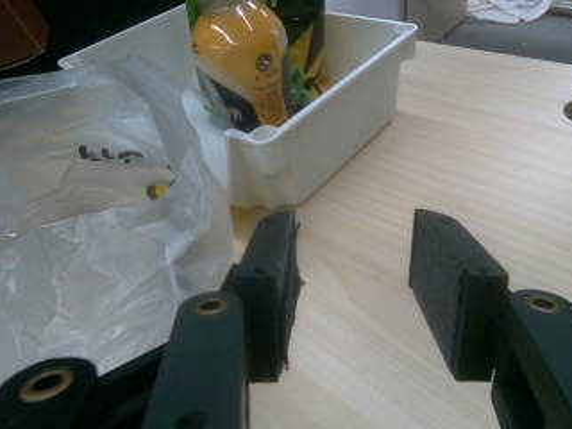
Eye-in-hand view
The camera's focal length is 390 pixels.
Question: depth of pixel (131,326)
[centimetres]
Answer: 25 centimetres.

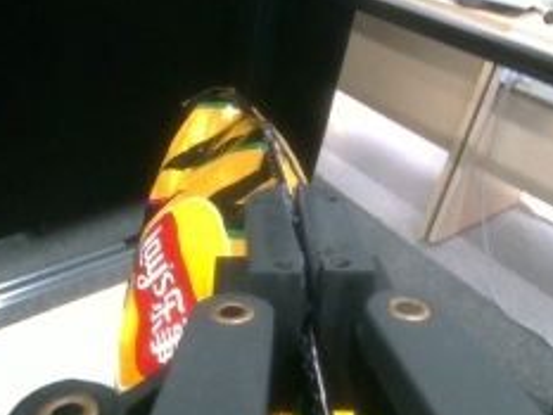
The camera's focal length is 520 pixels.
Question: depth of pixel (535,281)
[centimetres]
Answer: 168 centimetres.

